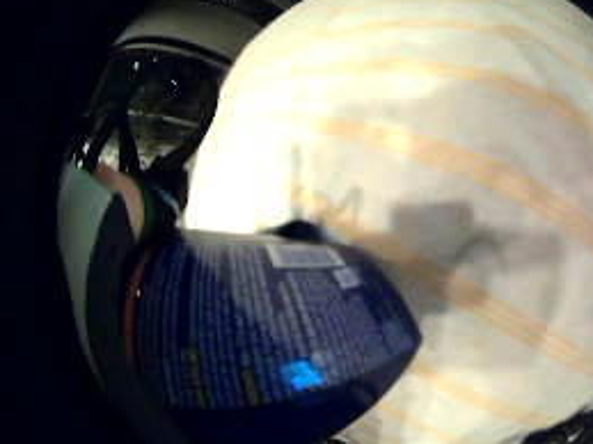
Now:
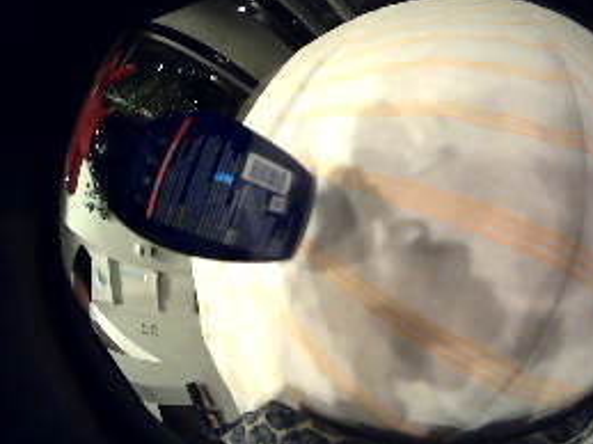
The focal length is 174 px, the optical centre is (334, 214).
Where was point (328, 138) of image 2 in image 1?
[220, 131]
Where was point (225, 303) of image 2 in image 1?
[197, 211]
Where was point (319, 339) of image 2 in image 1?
[212, 198]
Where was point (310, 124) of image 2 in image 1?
[219, 123]
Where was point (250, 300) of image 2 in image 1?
[202, 200]
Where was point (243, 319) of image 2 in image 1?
[201, 211]
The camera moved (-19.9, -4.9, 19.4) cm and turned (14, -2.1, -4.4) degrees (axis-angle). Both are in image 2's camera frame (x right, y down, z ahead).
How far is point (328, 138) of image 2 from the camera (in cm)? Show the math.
Match in image 1: (220, 131)
Lens distortion: too large to triangulate
Depth by eye ≈ 12.8 cm
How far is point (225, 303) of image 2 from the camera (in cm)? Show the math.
Match in image 1: (197, 211)
Lens distortion: too large to triangulate
Depth by eye ≈ 16.6 cm
